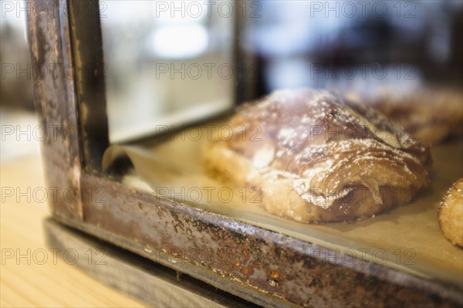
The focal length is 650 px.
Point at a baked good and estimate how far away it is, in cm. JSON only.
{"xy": [319, 157], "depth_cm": 35.5}
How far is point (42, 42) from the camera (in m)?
0.375
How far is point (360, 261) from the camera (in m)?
0.287
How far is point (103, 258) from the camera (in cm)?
37.9
